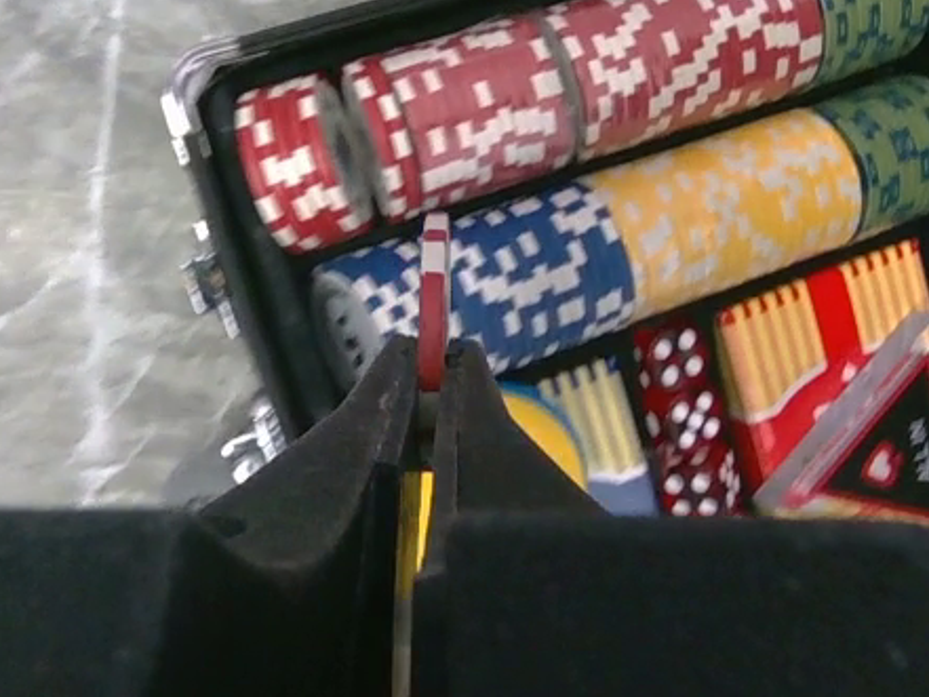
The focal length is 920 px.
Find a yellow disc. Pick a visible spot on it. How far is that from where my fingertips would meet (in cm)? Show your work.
Where the fingertips would meet: pixel (434, 357), depth ≈ 14.9 cm
Yellow disc: pixel (734, 205), depth ≈ 22.5 cm
Forward = object depth - fingertip depth = 22.5 - 14.9 = 7.6 cm
Right of the fingertips ≈ 7.1 cm
Down from the fingertips ≈ -2.8 cm
Distance = sqrt(forward^2 + right^2 + down^2) = sqrt(7.6^2 + 7.1^2 + (-2.8)^2) = 10.8 cm
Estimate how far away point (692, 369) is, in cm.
24.6
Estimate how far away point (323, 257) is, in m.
0.216
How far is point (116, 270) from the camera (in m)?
0.235
